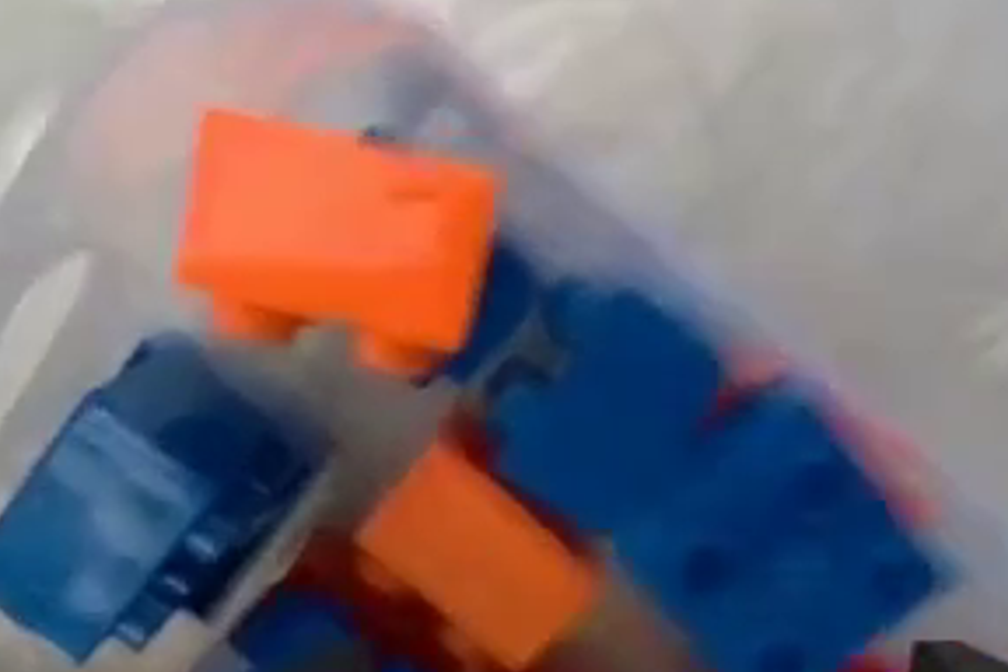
Which direction, left or right in the image, do you nudge the blue block at (778,561) to move it farther from the orange block at (334,225)?
A) left
B) right
B
Pushing a blind up over this picture from the bottom, which disappears first: the orange block at (334,225) or the blue block at (778,561)?
A) the orange block
B) the blue block
B
Of two statements, 'the orange block at (334,225) is left of the centre' and 'the orange block at (334,225) is right of the centre', which is false, the first or the second?
A) the first
B) the second
B
